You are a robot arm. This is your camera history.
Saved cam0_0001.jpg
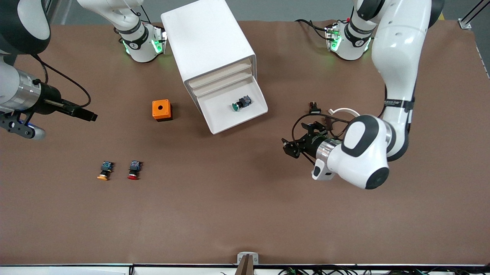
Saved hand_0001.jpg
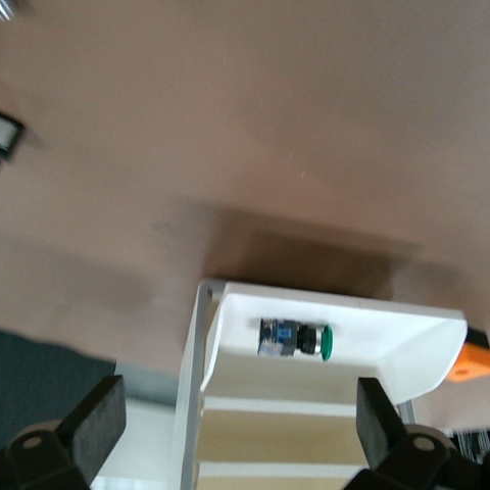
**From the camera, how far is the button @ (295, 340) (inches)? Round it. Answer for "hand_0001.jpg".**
19

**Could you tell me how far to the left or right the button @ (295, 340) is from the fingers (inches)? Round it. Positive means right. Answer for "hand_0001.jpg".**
2

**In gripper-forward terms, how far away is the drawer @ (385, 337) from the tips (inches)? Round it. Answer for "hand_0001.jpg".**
15

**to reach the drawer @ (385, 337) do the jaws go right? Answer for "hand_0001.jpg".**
Yes.

